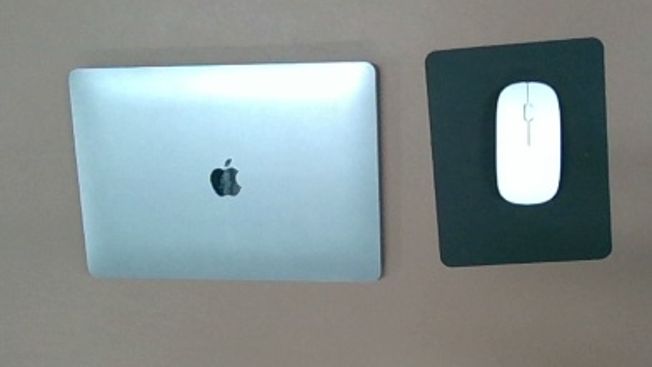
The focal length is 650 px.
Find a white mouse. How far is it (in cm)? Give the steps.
Pixel: (526, 112)
Endpoints: (528, 82), (528, 204)
Size in the image = 204 - 82 = 122 px
Real size ≈ 11.3 cm
Distance from the camera = focal length * real size / size in the image = 650 * 11.3 / 122 = 60.2 cm
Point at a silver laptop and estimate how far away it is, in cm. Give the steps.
Pixel: (219, 170)
Endpoints: (79, 177), (378, 170)
Size in the image = sqrt((378 - 79)^2 + (177 - 170)^2) = 299 px
Real size ≈ 30.6 cm
Distance from the camera = focal length * real size / size in the image = 650 * 30.6 / 299 = 66.5 cm
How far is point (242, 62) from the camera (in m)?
0.624
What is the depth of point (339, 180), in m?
0.623
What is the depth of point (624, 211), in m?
0.614
